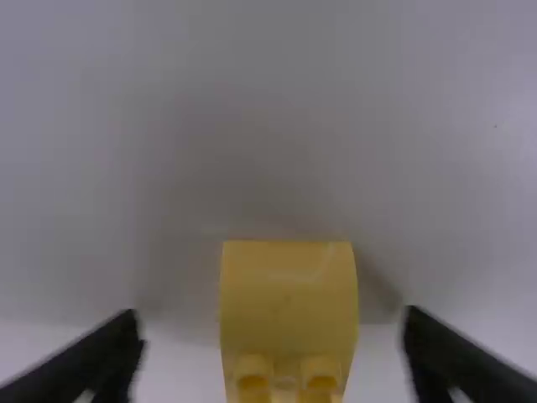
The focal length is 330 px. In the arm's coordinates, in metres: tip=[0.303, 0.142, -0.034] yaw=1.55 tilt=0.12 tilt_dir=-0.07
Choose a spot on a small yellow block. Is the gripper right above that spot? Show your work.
Small yellow block: pixel (289, 297)
Going straight down, the gripper lands at: (271, 326)
Gap right in the picture ≈ 0.004 m
Gap up in the picture ≈ 0.022 m
Picture right, in the arm's axes = (cos(yaw), sin(yaw)) = (cos(1.55), sin(1.55)) = (0.021, 1.000)
Picture up, in the arm's axes = (-sin(yaw), cos(yaw)) = (-1.000, 0.021)
Move = gap right × picture right + gap up × picture up = 0.004 × (0.021, 1.000) + 0.022 × (-1.000, 0.021) = (-0.022, 0.004) m
New position = tip + move = (0.303, 0.142) + (-0.022, 0.004) = (0.281, 0.146) m
Distance to move = √((-0.022)² + 0.004²) = 0.022 m
Lined up (within 0.02 m)? 0.022 ≥ 0.02, so no
